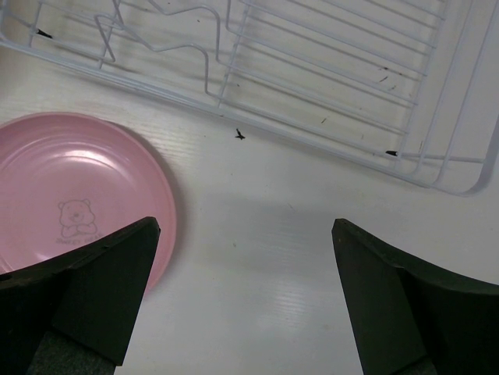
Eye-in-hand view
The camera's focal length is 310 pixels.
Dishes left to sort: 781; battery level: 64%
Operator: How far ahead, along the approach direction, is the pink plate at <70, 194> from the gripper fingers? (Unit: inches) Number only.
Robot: 3.9
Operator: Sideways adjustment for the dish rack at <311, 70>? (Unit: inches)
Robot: 2.4 to the right
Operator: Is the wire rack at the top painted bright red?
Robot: No, it's white.
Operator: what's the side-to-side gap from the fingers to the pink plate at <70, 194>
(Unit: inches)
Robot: 6.9 to the left
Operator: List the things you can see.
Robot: Pink plate, white wire rack, pale surface, dark gripper fingers, small dark specks.
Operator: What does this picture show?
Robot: A gripper with two dark fingers is over a pale surface that holds a round pink plate with a small bear design and a white wire rack.
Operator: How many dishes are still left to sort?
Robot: There are 781 dishes left to sort.
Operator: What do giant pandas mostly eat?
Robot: Giant pandas mostly eat bamboo.
